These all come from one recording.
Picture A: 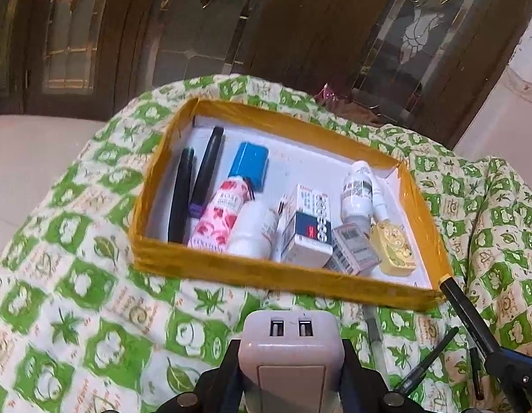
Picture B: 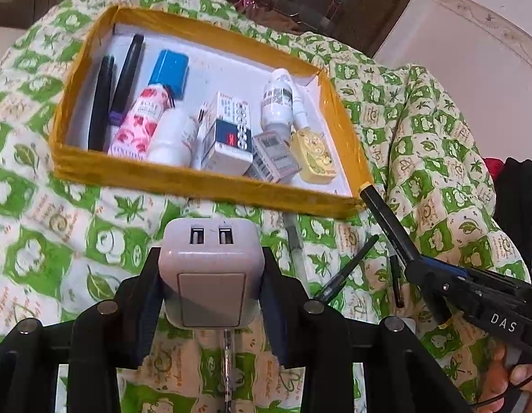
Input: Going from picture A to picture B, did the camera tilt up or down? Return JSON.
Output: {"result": "down"}
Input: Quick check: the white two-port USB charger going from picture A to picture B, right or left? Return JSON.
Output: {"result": "left"}
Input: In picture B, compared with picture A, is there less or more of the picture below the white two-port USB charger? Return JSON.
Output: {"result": "more"}
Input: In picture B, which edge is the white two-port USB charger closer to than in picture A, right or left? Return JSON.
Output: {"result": "left"}
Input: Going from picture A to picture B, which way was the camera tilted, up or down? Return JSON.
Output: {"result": "down"}
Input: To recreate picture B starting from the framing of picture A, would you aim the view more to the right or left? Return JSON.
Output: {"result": "right"}
